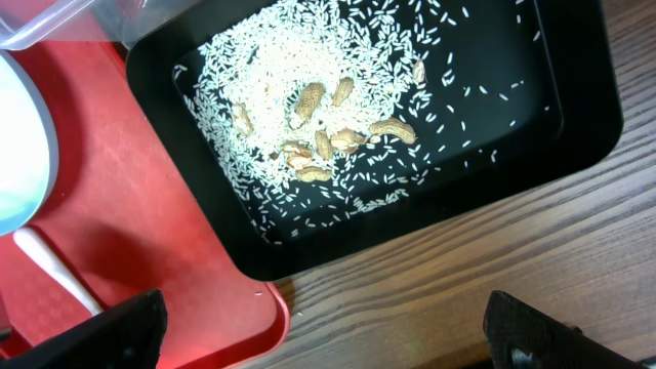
<question>Does the red tray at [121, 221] appear on the left or right relative to the tool tip? Use a full sentence.</question>
<answer>With respect to the fingers, the red tray is located on the left.</answer>
<question>From the tips of the fingers, how far forward along the approach axis is the red tray in mm? Use a full sentence.</question>
<answer>The forward distance from the fingertips along the tool axis to the red tray is 176 mm.</answer>
